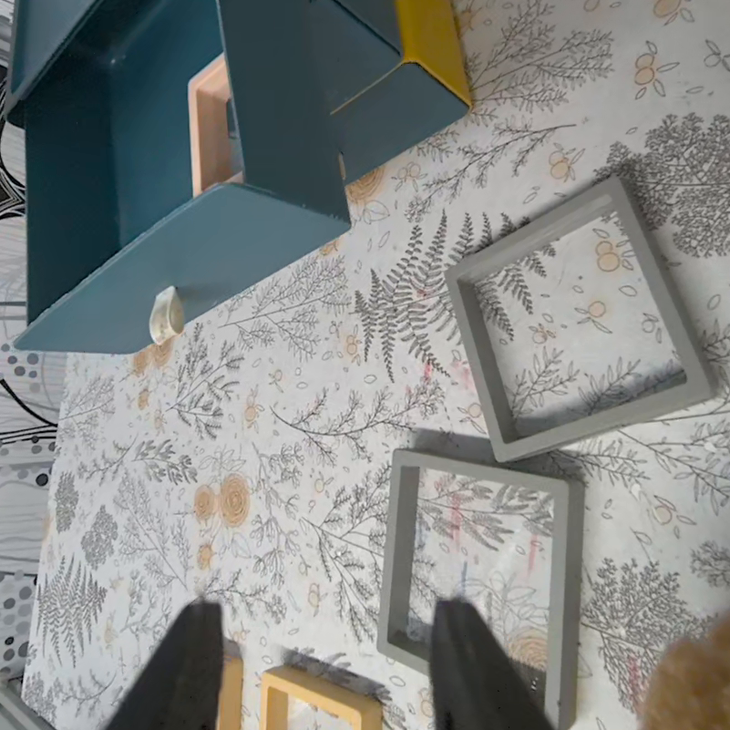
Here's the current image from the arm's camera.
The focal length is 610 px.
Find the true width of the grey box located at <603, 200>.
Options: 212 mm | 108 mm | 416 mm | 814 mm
108 mm
